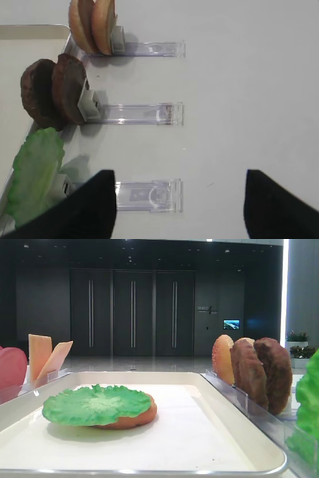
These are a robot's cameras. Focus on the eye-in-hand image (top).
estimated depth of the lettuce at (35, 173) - 264 millimeters
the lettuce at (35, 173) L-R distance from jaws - left 134 millimeters
